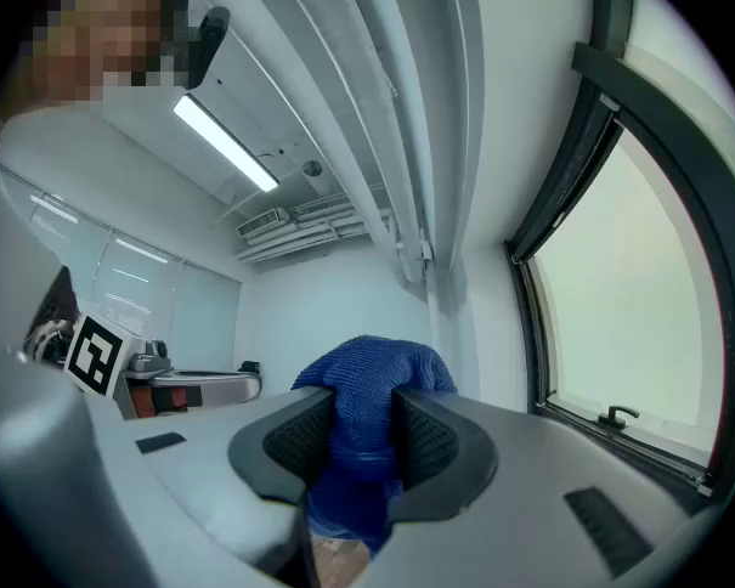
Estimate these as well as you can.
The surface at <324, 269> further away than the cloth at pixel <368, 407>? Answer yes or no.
yes
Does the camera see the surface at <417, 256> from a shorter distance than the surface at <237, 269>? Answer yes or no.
yes
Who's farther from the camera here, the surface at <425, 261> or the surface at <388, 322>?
The surface at <388, 322> is the farther one.
